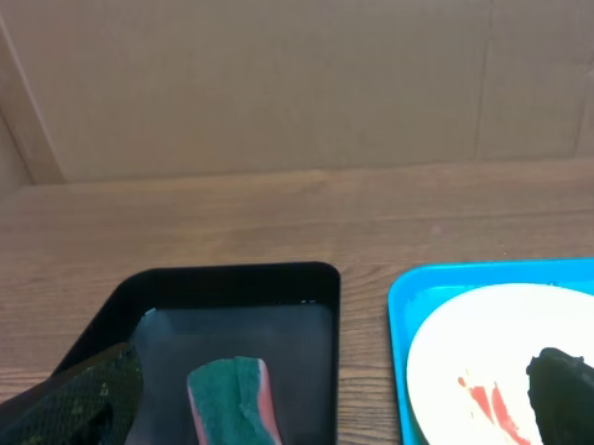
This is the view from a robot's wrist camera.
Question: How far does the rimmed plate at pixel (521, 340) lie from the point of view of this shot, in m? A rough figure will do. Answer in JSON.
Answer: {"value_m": 0.28}

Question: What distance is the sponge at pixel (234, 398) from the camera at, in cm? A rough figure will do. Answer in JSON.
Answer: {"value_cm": 25}

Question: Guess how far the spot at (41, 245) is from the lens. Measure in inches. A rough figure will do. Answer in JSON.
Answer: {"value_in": 20}

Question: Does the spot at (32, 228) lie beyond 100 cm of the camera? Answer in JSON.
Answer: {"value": false}

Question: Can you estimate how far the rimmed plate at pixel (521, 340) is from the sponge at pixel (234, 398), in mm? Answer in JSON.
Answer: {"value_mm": 206}

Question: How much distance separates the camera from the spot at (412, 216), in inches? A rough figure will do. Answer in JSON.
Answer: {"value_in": 18}

